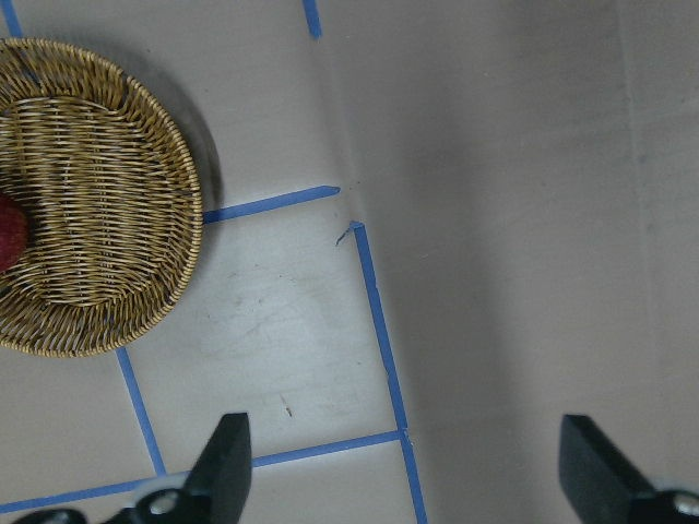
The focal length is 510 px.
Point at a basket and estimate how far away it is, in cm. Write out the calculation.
Pixel: (98, 195)
Opposite edges: (101, 57), (101, 353)
Apparent size = 353 - 57 = 296 px
True size ≈ 22.9 cm
Distance = focal length × true size / apparent size = 510 × 22.9 / 296 = 39.5 cm
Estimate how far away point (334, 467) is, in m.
0.47
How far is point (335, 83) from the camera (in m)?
0.41
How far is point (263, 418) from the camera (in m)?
0.46
